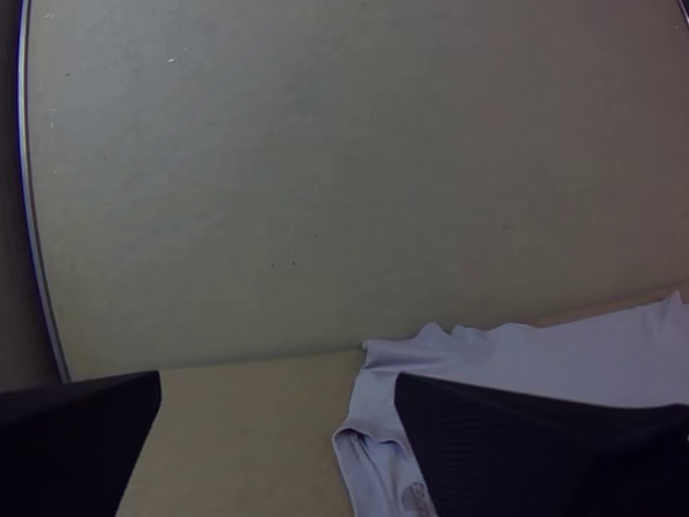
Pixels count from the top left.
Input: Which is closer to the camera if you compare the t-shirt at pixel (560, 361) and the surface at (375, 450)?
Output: The surface at (375, 450).
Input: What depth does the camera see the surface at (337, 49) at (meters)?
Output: ~0.535 meters.
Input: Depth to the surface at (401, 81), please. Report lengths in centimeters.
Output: ~55.1 centimeters.
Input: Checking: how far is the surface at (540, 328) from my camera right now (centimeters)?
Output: ~53.2 centimeters.
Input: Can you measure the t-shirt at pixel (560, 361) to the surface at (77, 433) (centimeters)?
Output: ~48.6 centimeters.
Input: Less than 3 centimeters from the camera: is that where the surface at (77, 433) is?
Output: No.
